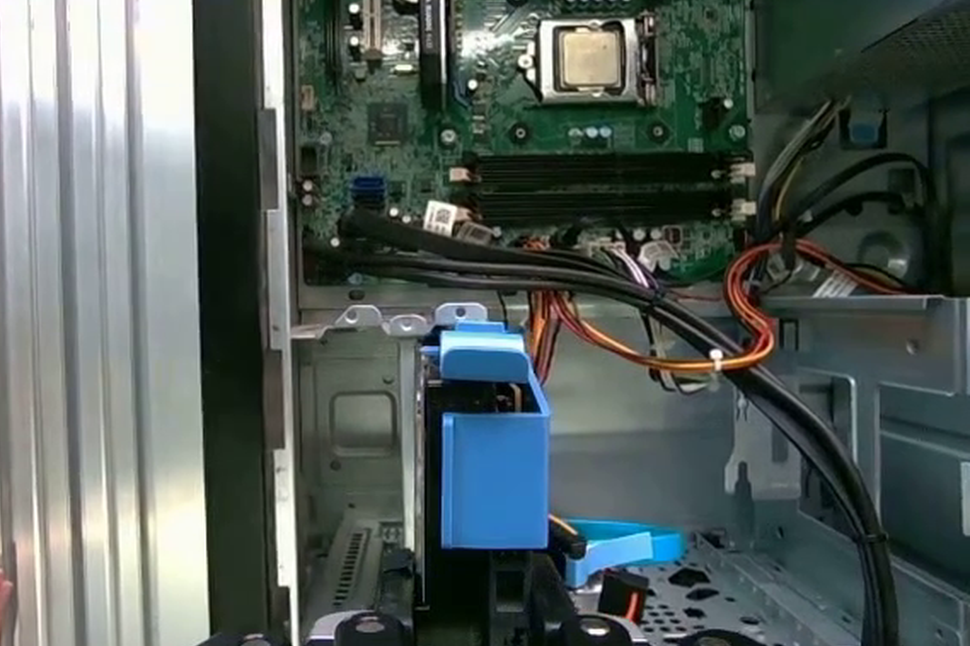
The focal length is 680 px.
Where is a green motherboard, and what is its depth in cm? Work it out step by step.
Location: (524, 62)
Endpoints: (299, 86), (747, 86)
Size in the image = 747 - 299 = 448 px
Real size ≈ 24.4 cm
Distance from the camera = focal length × real size / size in the image = 680 × 24.4 / 448 = 37.0 cm
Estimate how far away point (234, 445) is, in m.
0.21
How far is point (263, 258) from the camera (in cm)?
20.9
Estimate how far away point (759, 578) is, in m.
0.33
